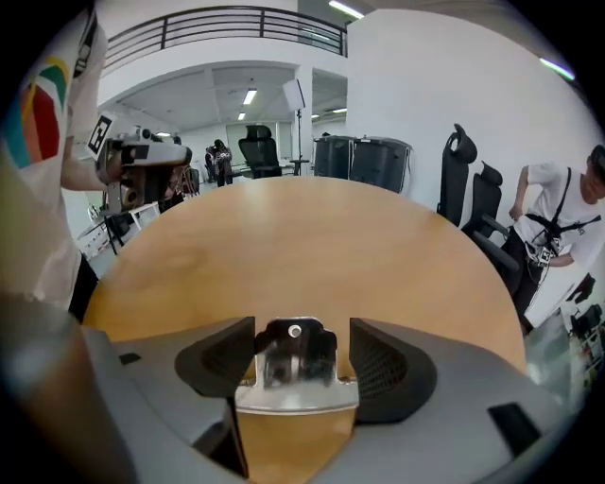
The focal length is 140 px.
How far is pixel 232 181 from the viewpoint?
91.60 inches

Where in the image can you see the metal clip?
(294, 367)

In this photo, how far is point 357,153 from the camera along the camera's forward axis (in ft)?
4.872

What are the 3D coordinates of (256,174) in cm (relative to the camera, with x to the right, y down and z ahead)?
(-43.9, -76.6, 139.0)

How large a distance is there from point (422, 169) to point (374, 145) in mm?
851

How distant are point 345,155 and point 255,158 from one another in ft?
4.346

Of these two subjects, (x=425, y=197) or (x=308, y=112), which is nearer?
(x=425, y=197)

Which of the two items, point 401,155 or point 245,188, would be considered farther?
point 401,155

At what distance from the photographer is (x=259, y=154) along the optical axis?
1.444m

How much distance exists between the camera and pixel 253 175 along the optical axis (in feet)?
4.750

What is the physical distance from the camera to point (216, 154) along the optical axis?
8.669 ft

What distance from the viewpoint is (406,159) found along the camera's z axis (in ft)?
4.070

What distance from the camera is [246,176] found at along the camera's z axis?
2.323 m

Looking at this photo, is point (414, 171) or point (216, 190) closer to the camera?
point (216, 190)

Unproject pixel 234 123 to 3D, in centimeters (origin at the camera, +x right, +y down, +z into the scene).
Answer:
(-287.2, -560.8, 499.9)

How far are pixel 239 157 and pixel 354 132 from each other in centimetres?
603.3

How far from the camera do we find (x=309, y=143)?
224.6cm

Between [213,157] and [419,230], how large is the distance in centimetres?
380.7
